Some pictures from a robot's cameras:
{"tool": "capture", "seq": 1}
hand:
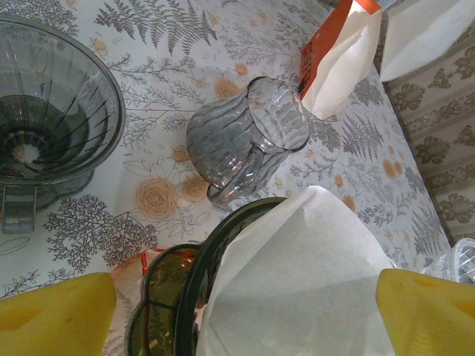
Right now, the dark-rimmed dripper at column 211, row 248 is 0.7 inches from the gripper tips.
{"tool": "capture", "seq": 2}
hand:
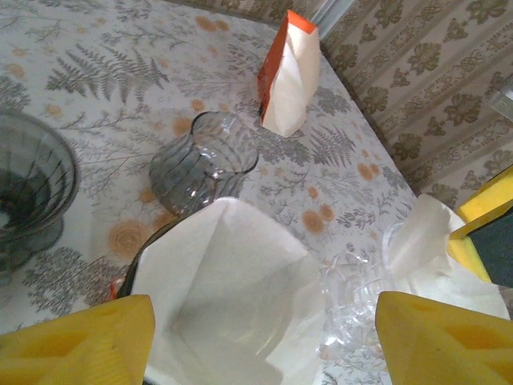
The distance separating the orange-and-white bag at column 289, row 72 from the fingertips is 16.8 inches.
